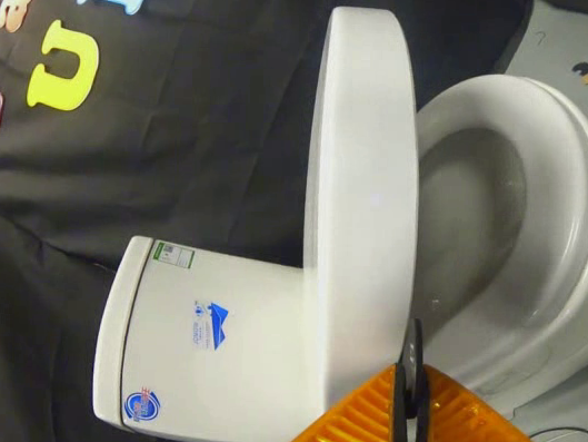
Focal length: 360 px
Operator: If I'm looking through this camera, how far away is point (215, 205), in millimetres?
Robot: Looks like 1209 mm.
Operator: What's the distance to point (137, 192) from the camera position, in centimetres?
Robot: The camera is 116.0 cm from point (137, 192).
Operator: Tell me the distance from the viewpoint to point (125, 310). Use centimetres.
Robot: 46.8 cm or so.
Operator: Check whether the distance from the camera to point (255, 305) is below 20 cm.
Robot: no
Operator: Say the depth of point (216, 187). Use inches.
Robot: That's 46.3 in.
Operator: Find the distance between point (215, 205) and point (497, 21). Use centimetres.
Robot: That's roughly 117.0 cm.
